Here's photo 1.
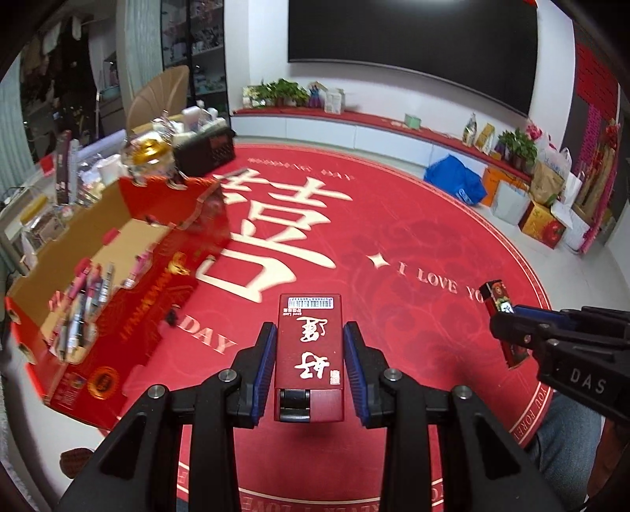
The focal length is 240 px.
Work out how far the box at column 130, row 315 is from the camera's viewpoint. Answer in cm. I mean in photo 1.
16.4 cm
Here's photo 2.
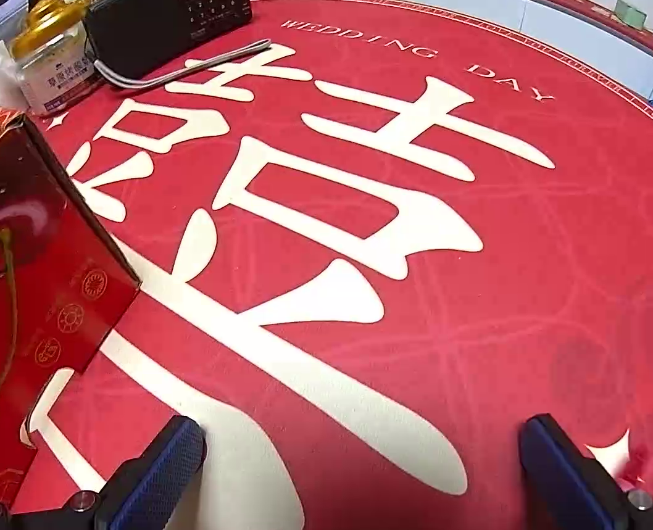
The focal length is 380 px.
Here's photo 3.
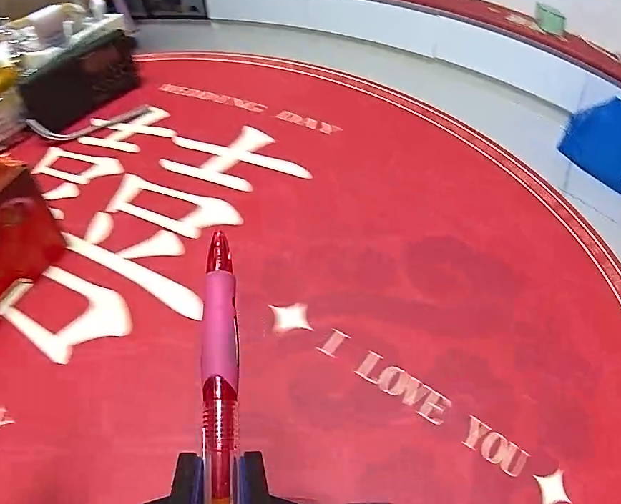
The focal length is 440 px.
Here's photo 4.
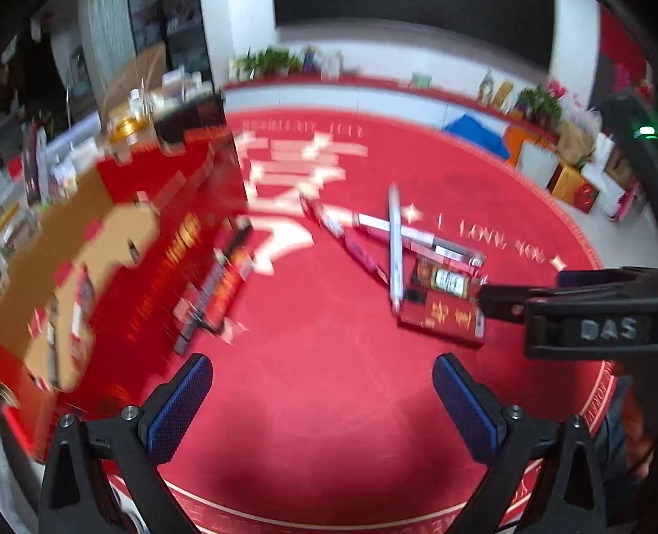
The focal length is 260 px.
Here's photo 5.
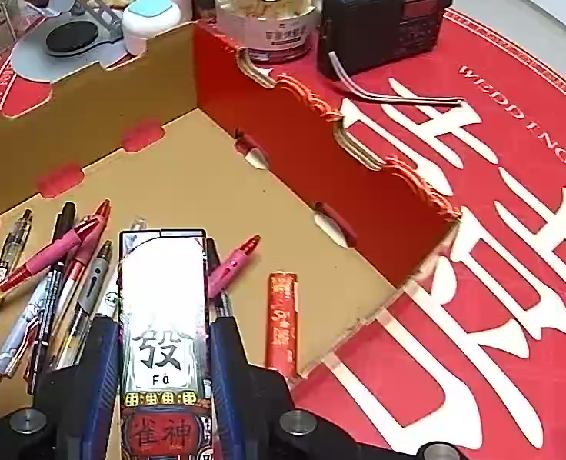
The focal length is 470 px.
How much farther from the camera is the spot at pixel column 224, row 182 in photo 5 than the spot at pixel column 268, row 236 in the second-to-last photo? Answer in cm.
11.6 cm
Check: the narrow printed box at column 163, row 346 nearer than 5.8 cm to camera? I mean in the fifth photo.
No
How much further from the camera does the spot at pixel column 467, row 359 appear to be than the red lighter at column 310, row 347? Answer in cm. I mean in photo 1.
8.9 cm
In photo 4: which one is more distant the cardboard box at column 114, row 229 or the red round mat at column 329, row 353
The cardboard box
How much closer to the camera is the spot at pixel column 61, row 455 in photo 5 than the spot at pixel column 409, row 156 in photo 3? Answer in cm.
34.1 cm
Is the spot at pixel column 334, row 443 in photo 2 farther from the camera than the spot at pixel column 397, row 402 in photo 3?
No
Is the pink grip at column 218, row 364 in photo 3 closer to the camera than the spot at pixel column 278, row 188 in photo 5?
Yes
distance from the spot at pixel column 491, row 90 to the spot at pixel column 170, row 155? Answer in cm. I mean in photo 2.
20.6 cm
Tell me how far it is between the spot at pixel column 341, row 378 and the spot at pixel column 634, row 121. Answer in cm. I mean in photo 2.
29.5 cm
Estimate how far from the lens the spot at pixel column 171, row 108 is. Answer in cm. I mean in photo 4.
34.6 cm
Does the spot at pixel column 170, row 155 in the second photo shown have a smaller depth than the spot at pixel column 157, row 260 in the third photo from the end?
Yes
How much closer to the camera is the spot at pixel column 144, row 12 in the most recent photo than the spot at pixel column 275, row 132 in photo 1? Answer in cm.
132.4 cm
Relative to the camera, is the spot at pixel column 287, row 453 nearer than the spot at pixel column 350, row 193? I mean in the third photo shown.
Yes
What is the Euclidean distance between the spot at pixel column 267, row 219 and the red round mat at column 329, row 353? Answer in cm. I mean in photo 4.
15.1 cm
